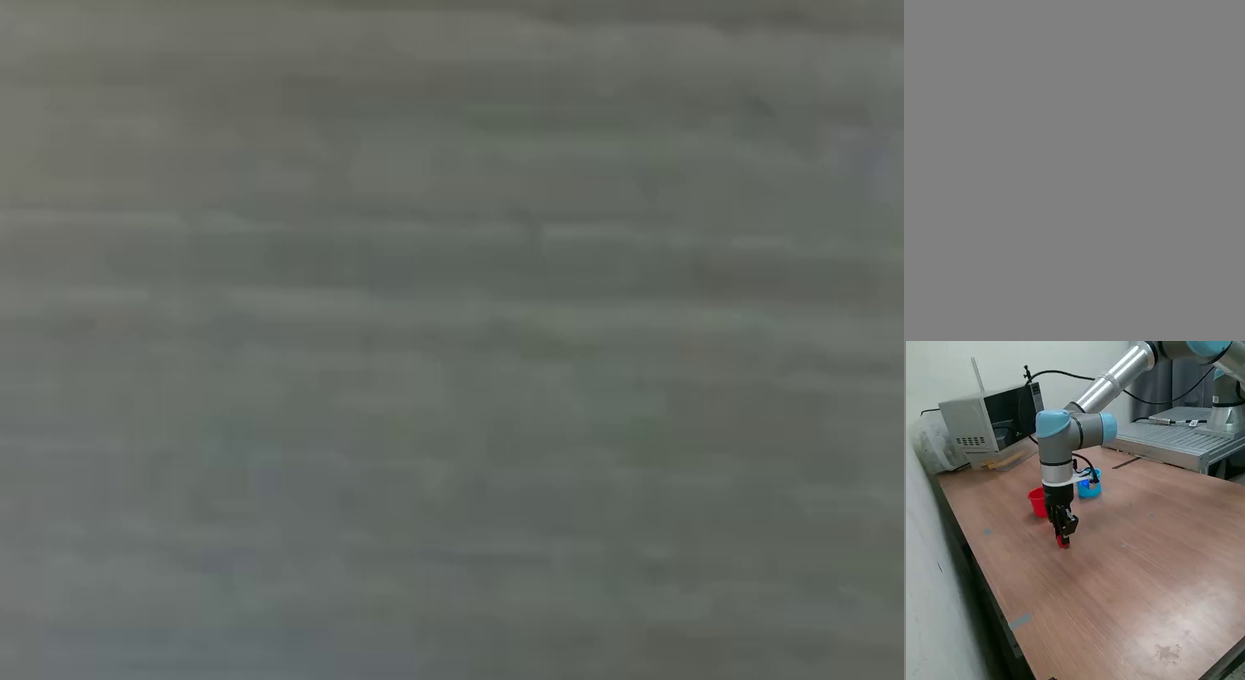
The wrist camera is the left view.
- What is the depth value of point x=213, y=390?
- 16.1 cm
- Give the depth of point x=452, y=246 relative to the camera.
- 15.7 cm
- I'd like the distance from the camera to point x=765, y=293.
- 15.5 cm
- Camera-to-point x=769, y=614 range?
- 16.0 cm
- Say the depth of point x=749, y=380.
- 15.7 cm
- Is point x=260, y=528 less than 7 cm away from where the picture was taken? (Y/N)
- N
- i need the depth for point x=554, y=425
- 15.9 cm
